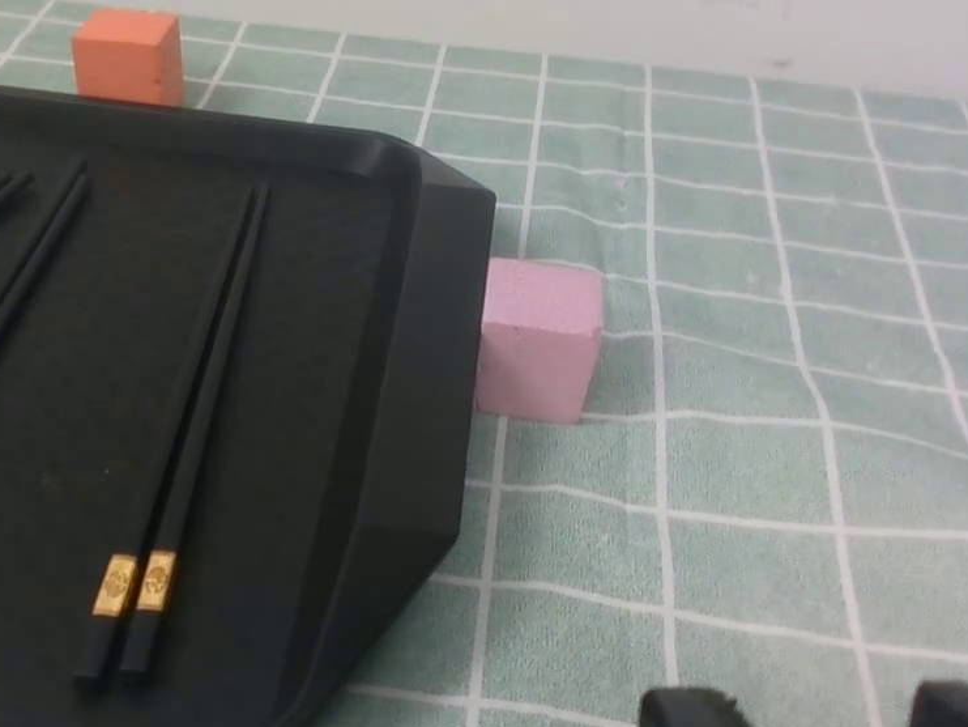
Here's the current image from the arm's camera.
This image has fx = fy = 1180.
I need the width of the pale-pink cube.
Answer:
3.5 centimeters
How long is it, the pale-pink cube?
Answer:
5.0 centimeters
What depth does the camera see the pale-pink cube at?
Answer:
35.3 centimeters
